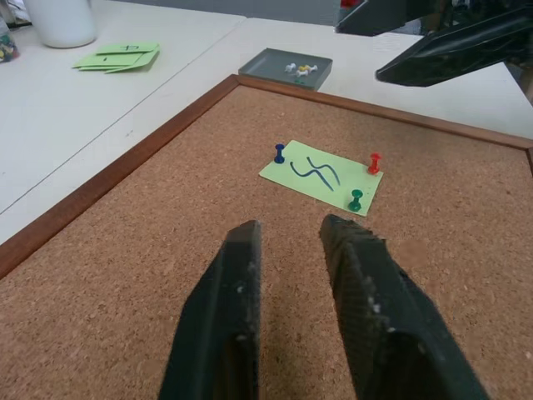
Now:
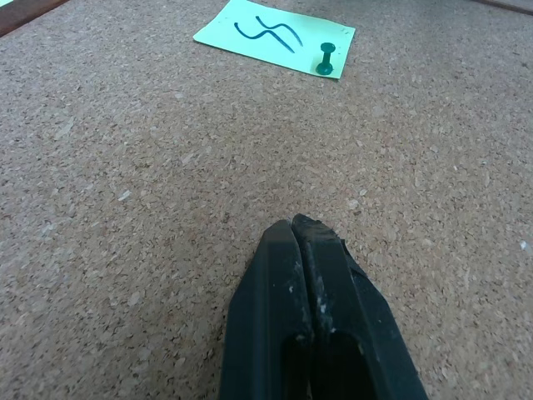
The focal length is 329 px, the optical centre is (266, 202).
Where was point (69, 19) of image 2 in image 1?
[158, 169]
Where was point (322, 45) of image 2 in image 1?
[353, 191]
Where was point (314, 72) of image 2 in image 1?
[346, 208]
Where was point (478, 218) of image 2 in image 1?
[489, 332]
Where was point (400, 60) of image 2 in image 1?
[410, 193]
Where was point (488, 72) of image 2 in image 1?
[481, 201]
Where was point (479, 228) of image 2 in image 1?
[490, 341]
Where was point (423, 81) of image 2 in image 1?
[431, 211]
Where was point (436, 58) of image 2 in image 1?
[439, 190]
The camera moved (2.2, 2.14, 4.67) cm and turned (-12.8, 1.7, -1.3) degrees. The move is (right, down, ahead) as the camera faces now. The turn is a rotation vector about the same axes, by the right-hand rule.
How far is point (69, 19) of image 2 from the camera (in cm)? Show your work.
Match in image 1: (158, 169)
Lens distortion: small
Corrected for the turn = (158, 169) rotated by (12.8, -1.7, 1.3) degrees = (143, 88)
Disparity in x = 143 - 69 = 74 px
Pixels from centre = 143 - 266 = -123 px
Depth = (focal length · move right - pixels from centre · move ahead) / disparity = (329 · 2.2 - (-123) · 4.67) / 74 = (723.8 - (-574.41)) / 74 = 1298.21 / 74 = 17.5 cm
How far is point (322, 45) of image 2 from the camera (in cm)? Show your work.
Match in image 1: (353, 191)
Lens distortion: small
Corrected for the turn = (353, 191) rotated by (12.8, -1.7, 1.3) degrees = (346, 118)
Disparity in y = 118 - 45 = 73 px
Pixels from centre = 118 - 202 = -84 px
Depth = (focal length · move down - pixels from centre · move ahead) / disparity = (329 · 2.14 - (-84) · 4.67) / 73 = (704.06 - (-392.28)) / 73 = 1096.34 / 73 = 15.0 cm
